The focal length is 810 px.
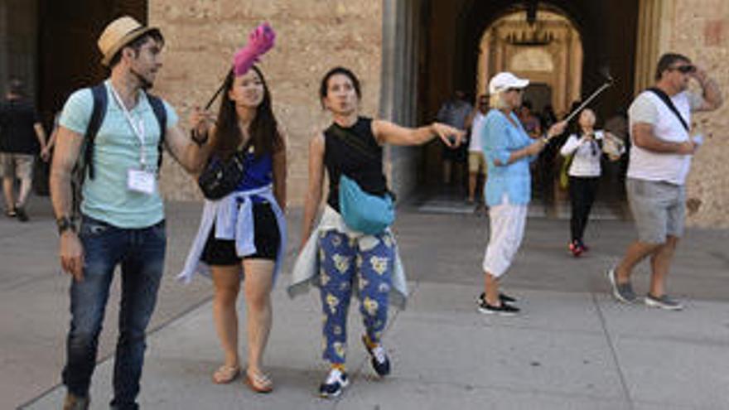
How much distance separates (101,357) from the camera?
475 cm

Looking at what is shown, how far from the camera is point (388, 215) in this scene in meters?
4.27

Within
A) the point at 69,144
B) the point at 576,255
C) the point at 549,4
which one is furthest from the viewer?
the point at 549,4

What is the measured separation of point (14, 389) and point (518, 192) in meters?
3.47

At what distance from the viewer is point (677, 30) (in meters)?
10.6

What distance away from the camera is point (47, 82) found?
17.3m

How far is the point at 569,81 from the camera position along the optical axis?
48188 mm

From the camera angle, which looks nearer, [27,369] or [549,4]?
[27,369]

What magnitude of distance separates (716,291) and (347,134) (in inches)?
167

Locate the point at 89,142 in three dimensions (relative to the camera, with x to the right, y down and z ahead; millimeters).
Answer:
(-1142, -262, 3389)

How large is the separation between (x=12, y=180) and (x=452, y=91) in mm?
11684

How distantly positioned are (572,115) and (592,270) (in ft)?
8.28

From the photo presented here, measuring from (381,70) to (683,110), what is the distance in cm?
557

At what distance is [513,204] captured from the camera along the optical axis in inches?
228

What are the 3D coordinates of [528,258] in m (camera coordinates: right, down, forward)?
(1.68, 0.54, 8.35)

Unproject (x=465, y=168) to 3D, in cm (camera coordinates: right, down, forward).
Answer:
(198, -71, 1589)

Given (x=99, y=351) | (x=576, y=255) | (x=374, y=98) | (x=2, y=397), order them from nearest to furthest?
(x=2, y=397) → (x=99, y=351) → (x=576, y=255) → (x=374, y=98)

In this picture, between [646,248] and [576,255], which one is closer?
[646,248]

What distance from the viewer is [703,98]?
639 centimetres

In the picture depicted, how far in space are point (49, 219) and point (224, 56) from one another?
10.8 ft

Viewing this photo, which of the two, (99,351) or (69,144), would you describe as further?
(99,351)

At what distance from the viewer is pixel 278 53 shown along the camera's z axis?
37.1ft

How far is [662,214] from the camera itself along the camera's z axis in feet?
19.9
